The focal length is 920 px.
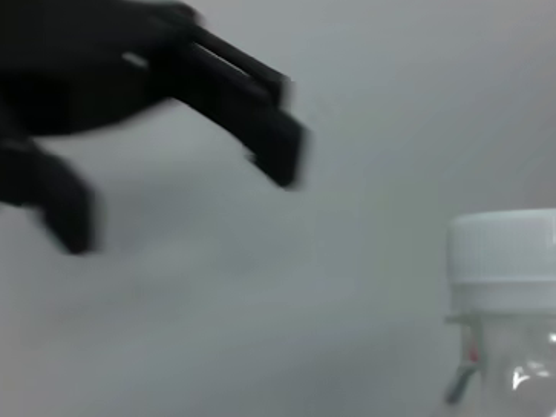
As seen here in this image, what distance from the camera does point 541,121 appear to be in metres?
0.56

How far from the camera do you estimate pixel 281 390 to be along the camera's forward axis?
0.41 metres

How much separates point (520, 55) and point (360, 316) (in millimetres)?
257

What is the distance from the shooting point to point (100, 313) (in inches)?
18.29

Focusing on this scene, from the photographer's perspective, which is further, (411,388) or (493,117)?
(493,117)

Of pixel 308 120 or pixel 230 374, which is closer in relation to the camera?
pixel 230 374

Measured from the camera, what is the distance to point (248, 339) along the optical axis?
44.1cm

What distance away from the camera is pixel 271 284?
0.47 m

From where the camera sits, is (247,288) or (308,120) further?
(308,120)

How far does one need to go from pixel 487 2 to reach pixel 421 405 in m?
0.37

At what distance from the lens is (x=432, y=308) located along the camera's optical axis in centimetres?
44.7

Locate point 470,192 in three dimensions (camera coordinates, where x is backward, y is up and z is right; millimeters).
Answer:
(-513, 9, 107)

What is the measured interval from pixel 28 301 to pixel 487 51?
0.34 m

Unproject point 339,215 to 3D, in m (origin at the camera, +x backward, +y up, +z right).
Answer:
(-0.507, -0.004, 0.034)

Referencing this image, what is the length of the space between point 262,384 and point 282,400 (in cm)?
1.4

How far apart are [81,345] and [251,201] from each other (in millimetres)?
130

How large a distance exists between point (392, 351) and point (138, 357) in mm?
120

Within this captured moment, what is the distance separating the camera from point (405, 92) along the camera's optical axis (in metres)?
0.59

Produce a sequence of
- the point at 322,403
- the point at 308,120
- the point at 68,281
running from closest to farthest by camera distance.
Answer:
the point at 322,403 < the point at 68,281 < the point at 308,120

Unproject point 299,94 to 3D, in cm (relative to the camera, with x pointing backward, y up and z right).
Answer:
(-60.3, 7.4, 1.4)

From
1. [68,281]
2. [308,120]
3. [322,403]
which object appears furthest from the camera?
[308,120]

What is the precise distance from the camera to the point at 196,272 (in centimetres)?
48.2

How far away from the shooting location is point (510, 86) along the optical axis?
1.936ft
